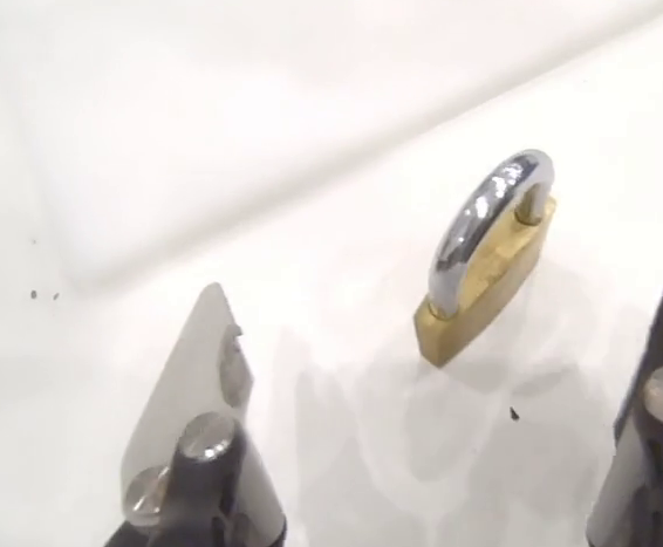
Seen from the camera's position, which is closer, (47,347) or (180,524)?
(180,524)

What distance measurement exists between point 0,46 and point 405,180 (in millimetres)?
158

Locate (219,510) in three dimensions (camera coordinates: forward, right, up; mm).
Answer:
(75, -14, -30)

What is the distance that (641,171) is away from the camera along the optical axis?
16.1 cm

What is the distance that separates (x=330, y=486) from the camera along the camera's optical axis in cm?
14.7

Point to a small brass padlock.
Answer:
[483,259]

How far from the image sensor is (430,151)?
177 millimetres

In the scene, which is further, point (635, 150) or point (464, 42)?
point (464, 42)

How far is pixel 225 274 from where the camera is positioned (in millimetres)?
175

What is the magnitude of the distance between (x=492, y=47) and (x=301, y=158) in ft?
0.249

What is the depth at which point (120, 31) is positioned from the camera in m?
0.218

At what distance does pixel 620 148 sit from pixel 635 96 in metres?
0.022

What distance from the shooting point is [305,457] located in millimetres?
151

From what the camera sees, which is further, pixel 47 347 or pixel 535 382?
pixel 47 347

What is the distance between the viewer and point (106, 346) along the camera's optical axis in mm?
174

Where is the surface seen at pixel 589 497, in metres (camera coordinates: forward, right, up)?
(0.131, 0.064, -0.057)

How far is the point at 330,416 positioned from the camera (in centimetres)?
15.4

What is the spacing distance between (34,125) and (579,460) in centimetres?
20.1
